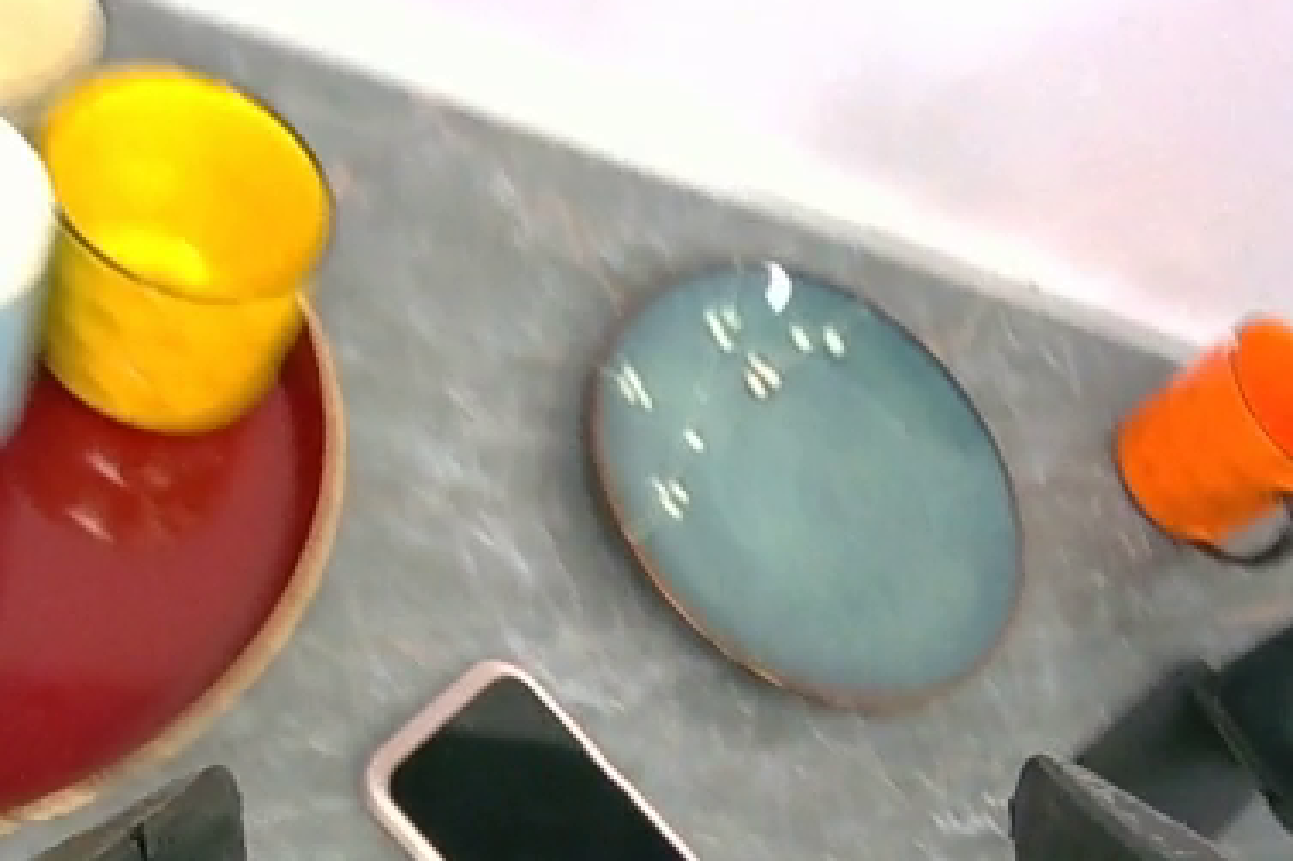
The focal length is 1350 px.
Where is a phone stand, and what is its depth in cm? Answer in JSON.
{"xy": [1160, 749], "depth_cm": 62.1}
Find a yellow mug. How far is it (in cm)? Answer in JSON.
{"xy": [193, 197], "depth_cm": 45.3}
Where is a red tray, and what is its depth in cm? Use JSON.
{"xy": [42, 629], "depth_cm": 42.4}
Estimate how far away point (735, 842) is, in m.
0.510
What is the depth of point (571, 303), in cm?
58.0
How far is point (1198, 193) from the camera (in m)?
0.703
